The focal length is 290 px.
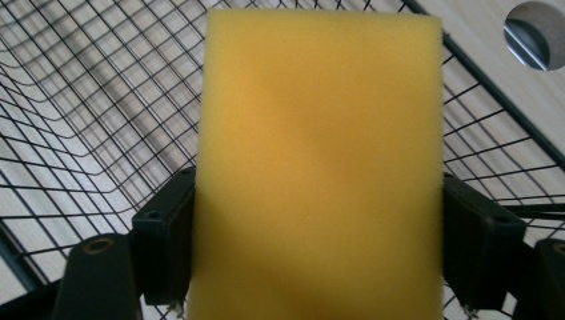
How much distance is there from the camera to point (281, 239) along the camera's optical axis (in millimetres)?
74

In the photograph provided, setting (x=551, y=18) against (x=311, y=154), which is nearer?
(x=311, y=154)

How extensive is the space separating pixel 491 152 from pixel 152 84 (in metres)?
0.205

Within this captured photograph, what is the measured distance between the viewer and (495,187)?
171 millimetres

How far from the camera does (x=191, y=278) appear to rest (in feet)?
0.248

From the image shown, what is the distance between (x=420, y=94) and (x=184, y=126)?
12.8 centimetres

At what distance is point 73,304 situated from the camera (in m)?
0.046

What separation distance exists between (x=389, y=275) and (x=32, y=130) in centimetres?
19.4

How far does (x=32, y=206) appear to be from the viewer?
0.155 meters

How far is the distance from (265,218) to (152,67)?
138mm

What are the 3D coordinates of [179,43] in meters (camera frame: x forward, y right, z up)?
(0.172, -0.061, 0.070)

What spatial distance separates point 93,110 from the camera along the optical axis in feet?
0.537

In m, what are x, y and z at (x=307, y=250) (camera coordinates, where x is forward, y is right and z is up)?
(0.074, 0.006, -0.023)

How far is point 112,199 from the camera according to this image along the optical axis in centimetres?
15.8

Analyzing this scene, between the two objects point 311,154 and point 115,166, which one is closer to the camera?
point 311,154

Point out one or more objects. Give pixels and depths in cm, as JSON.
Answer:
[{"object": "yellow sponge", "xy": [320, 154], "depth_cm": 7.4}]

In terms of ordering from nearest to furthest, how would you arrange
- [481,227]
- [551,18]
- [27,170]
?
[481,227]
[27,170]
[551,18]

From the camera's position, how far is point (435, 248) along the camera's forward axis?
7.6 centimetres
